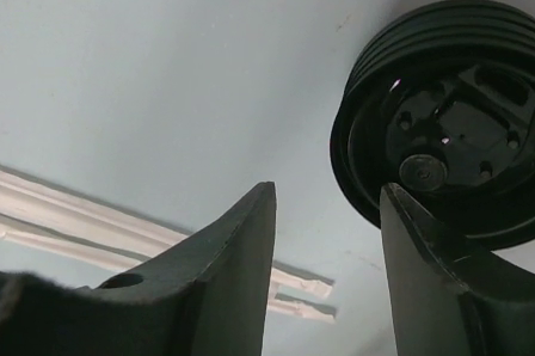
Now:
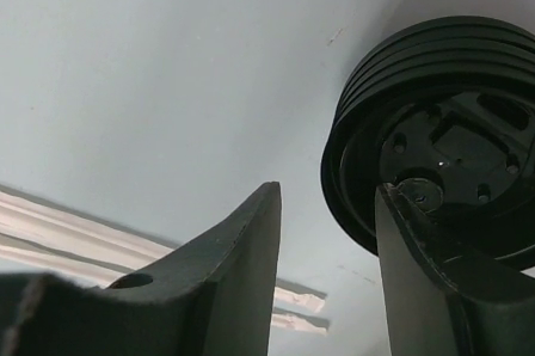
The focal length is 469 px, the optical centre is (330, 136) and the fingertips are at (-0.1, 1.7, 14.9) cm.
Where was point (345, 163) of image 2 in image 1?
[353, 139]
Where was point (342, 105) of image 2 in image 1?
[351, 81]
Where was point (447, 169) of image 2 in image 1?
[450, 145]
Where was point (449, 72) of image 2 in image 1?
[452, 46]
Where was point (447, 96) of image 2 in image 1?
[450, 71]
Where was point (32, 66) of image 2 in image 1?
[54, 54]
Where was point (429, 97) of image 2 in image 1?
[434, 71]
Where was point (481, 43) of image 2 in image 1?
[483, 21]
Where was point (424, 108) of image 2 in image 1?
[429, 83]
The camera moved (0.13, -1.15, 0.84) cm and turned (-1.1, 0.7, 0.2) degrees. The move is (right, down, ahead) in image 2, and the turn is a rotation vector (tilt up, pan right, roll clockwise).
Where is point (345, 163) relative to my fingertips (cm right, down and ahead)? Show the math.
Same point in image 1: (353, 139)
Lens distortion: small
With the camera's turn undone = (353, 139) rotated by (1.1, -0.7, -0.2) degrees = (347, 130)
Parallax in y = 130 - 163 = -33 px
Pixels from centre = 130 - 136 = -6 px
Depth = (focal length × move down - pixels from centre × move ahead) / parallax = (469 × (-1.15) - (-6) × 0.84) / (-33) = (-539.35 - (-5.04)) / (-33) = -534.31 / (-33) = 16.2 cm
Right of the camera = (x - centre x) × depth / focal length = (345 - 330) × 16.2 / 469 = 0.5 cm
Down from the camera = (y - centre y) × depth / focal length = (163 - 136) × 16.2 / 469 = 0.9 cm
Offset = (right, down, depth) - fingertips = (0.5, 0.9, 16.2) - (-0.1, 1.7, 14.9) = (0.6, -0.8, 1.3) cm
Between the fingers? maybe
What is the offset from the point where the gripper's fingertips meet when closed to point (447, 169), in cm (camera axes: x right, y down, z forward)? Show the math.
Same point in image 1: (450, 145)
Lens distortion: small
With the camera's turn undone = (450, 145) rotated by (1.1, -0.7, -0.2) degrees = (444, 136)
Parallax in y = 136 - 169 = -33 px
Pixels from centre = 136 - 136 = 0 px
Depth = (focal length × move down - pixels from centre × move ahead) / parallax = (469 × (-1.15) - 0 × 0.84) / (-33) = (-539.35 - 0) / (-33) = -539.35 / (-33) = 16.3 cm
Right of the camera = (x - centre x) × depth / focal length = (447 - 330) × 16.3 / 469 = 4.1 cm
Down from the camera = (y - centre y) × depth / focal length = (169 - 136) × 16.3 / 469 = 1.1 cm
Offset = (right, down, depth) - fingertips = (4.1, 1.1, 16.3) - (-0.1, 1.7, 14.9) = (4.2, -0.6, 1.4) cm
Between the fingers? maybe
